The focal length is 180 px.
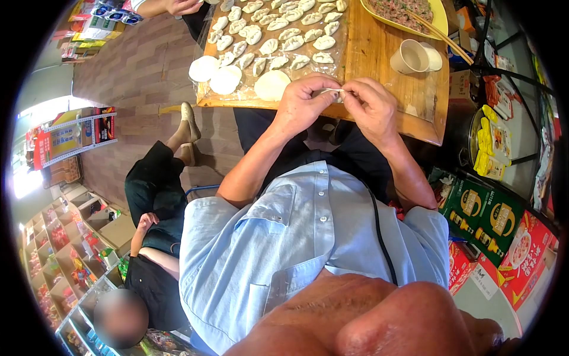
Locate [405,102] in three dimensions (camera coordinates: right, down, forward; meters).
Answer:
(0.278, -0.189, 0.339)

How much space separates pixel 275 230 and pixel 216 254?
0.091m

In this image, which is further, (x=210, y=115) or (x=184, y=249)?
(x=210, y=115)

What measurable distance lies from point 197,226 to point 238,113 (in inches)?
14.14

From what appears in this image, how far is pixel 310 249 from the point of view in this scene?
21.7 cm

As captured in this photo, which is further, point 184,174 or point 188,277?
point 184,174

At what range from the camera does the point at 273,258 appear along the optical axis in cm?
21.2

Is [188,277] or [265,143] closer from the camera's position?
[188,277]

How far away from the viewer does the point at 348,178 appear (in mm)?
418

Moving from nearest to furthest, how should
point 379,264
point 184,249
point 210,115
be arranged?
point 379,264 < point 184,249 < point 210,115

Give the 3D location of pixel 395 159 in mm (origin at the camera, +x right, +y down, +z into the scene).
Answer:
(191, -39, 285)

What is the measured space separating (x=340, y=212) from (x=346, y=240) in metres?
0.066

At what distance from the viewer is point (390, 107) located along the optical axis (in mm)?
222

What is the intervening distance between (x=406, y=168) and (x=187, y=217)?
1.426 feet

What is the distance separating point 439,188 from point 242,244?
1.018 metres

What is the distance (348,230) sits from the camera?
9.46 inches

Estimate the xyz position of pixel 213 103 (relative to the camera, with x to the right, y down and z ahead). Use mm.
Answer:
(-191, -199, 408)

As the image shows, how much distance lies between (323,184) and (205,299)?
0.960ft

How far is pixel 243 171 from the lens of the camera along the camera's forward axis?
33.7 centimetres

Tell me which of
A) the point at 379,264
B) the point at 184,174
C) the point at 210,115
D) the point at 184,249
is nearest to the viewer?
the point at 379,264

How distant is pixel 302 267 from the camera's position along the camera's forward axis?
0.179m

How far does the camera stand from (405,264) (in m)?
0.190

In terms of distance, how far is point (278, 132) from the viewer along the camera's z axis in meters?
0.282
